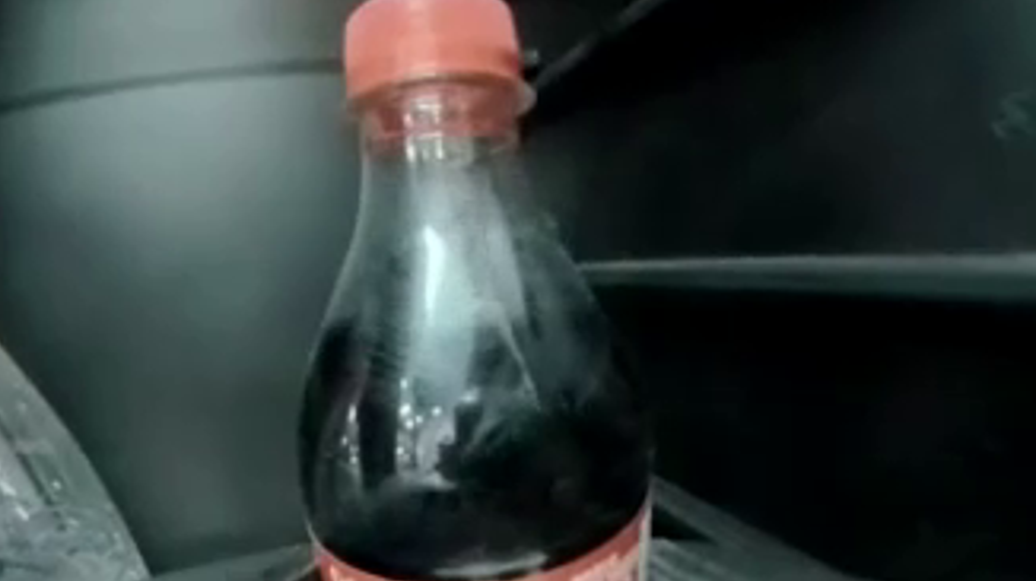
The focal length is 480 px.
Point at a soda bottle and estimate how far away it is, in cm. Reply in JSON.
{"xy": [475, 433], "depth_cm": 6.5}
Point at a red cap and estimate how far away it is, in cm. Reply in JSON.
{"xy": [411, 33], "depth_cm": 7.0}
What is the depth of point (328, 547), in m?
0.07
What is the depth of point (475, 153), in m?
0.08
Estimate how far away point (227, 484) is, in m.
0.23
